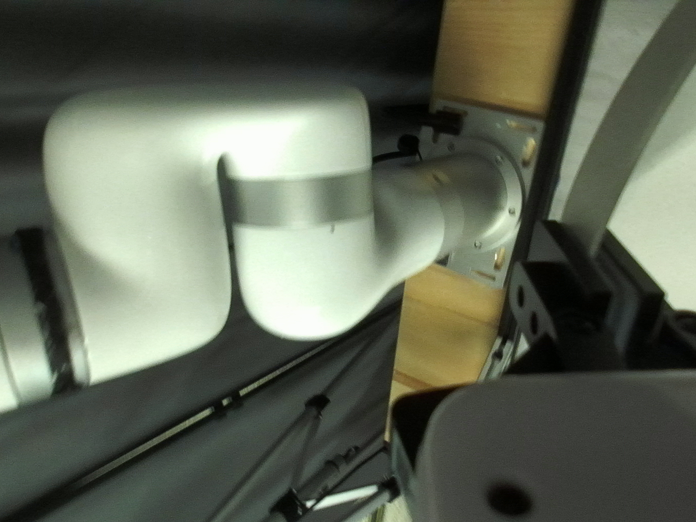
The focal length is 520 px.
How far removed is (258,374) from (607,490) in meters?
1.009

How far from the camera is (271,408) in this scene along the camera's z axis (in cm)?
108.8

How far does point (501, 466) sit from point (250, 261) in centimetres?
28.7

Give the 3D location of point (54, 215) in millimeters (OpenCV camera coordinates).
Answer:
(-149, -23, 268)

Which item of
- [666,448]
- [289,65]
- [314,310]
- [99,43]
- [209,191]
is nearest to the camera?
[666,448]

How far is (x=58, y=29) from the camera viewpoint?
0.477m

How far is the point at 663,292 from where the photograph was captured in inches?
4.58

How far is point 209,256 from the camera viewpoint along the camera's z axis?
0.982 feet

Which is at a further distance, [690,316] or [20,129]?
[20,129]

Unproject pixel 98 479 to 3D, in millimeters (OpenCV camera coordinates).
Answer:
(-384, 337, 812)

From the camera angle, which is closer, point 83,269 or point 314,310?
point 83,269

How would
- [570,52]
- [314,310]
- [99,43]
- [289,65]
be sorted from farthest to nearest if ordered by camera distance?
1. [289,65]
2. [99,43]
3. [570,52]
4. [314,310]

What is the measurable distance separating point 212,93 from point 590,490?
271 mm

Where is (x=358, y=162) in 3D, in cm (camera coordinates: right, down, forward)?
(0.7, -6.2, 33.1)

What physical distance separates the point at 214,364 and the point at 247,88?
0.709 m

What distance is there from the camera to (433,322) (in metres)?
0.646

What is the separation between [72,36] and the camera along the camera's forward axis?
48.8cm

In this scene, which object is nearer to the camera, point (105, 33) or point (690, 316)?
point (690, 316)

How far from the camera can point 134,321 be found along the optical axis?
280mm

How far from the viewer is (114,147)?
0.830ft

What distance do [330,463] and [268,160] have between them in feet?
2.344

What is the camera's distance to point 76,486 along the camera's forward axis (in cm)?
79.2
